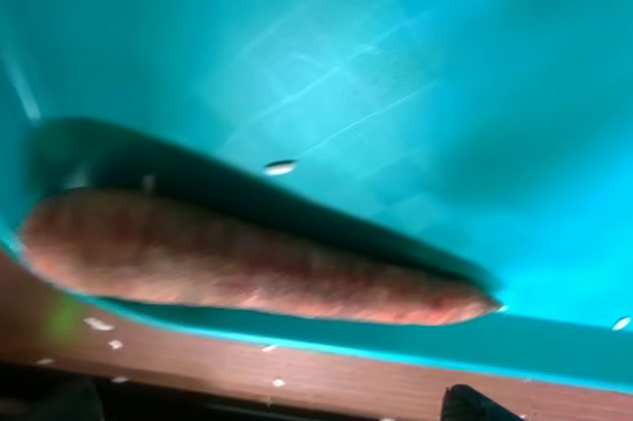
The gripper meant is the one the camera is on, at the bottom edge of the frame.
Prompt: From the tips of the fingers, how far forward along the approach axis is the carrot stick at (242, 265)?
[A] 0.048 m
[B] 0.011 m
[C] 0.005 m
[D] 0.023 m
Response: D

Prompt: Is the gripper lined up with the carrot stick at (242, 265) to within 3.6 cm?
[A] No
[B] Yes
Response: B

